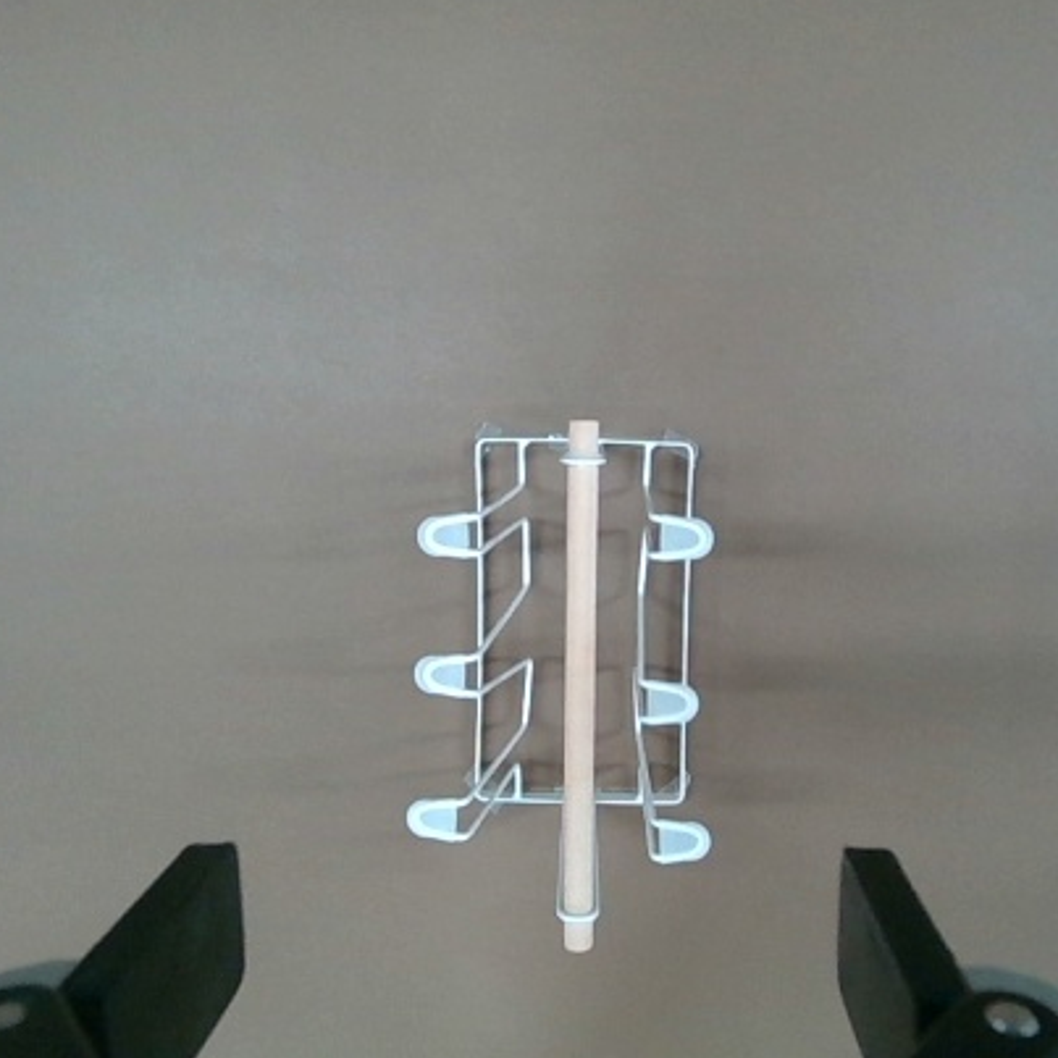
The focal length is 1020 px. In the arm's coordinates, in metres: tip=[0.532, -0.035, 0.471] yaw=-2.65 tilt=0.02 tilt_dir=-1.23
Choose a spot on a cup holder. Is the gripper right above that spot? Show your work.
Cup holder: at (573, 668)
Spot straight below the gripper: (580, 617)
Offset right in the picture ≈ -0.004 m
Offset up in the picture ≈ -0.024 m
Picture right, in the arm's axes = (cos(yaw), sin(yaw)) = (cos(-2.65), sin(-2.65)) = (-0.882, -0.472)
Picture up, in the arm's axes = (-sin(yaw), cos(yaw)) = (0.472, -0.882)
Move = offset right × picture right + offset up × picture up = -0.004 × (-0.882, -0.472) + (-0.024) × (0.472, -0.882) = (-0.008, 0.023) m
Goal = tip + move = (0.532, -0.035) + (-0.008, 0.023) = (0.524, -0.012) m
Length of the move = √((-0.008)² + 0.023²) = 0.024 m
Lined up (within 0.02 m)? 0.024 ≥ 0.02, so no
